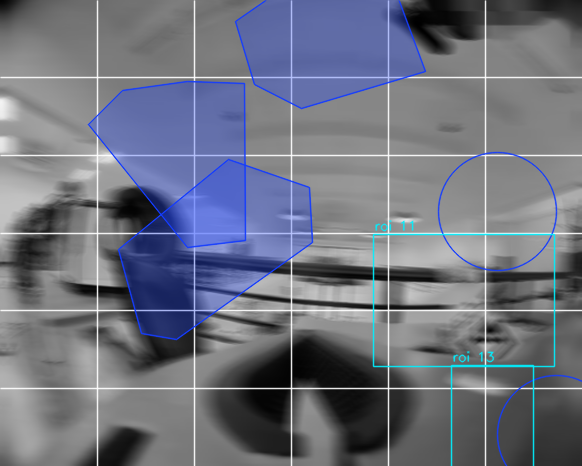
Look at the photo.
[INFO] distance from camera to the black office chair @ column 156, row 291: 0.23 meters
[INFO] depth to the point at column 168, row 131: 2.21 meters
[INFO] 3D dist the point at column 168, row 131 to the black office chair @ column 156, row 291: 3.17 meters
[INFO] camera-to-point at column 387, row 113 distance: 2.51 meters
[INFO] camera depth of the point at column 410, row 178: 4.15 meters
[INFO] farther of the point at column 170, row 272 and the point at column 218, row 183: the point at column 218, row 183
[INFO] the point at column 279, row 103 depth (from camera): 2.67 meters
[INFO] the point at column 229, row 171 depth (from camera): 4.03 meters
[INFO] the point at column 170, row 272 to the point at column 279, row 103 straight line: 3.42 meters
